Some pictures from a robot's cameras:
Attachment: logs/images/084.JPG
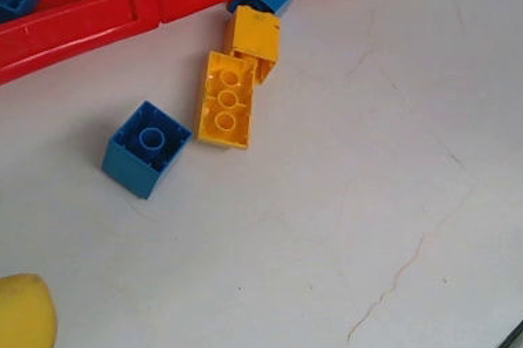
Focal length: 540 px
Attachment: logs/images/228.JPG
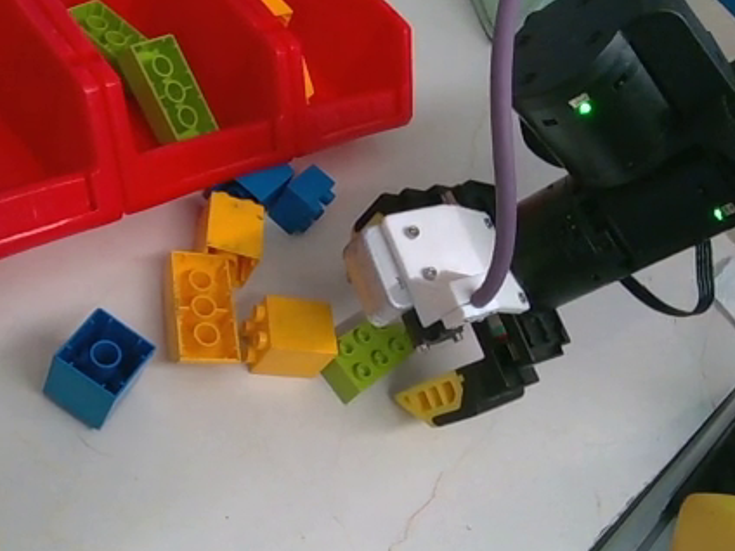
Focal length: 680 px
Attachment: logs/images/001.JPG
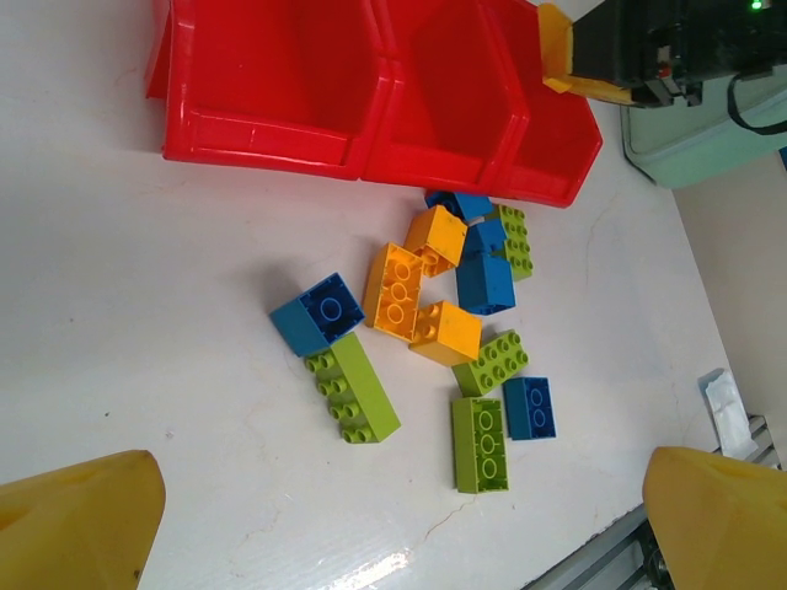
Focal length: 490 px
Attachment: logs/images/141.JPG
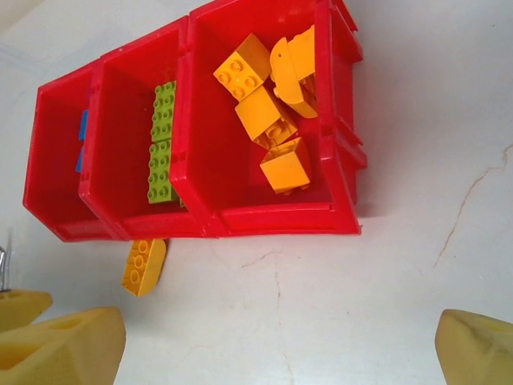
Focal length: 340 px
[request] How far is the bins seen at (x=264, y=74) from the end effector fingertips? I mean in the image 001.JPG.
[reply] 31.1 cm
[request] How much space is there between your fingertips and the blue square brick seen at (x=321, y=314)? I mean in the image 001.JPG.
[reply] 17.7 cm
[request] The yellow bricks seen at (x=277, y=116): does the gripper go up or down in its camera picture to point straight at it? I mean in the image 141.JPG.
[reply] Up
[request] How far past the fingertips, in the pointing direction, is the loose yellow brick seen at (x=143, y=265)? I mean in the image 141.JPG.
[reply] 20.4 cm
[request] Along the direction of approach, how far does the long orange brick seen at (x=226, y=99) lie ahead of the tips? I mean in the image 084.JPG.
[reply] 23.7 cm
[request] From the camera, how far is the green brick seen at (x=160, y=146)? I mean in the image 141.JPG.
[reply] 34.6 cm
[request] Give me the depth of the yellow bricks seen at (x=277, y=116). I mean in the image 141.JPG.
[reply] 26.6 cm
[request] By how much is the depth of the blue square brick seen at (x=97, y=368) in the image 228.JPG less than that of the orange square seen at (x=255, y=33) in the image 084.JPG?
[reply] 6.8 cm
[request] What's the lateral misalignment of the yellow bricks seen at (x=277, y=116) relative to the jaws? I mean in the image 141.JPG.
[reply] 0.2 cm left
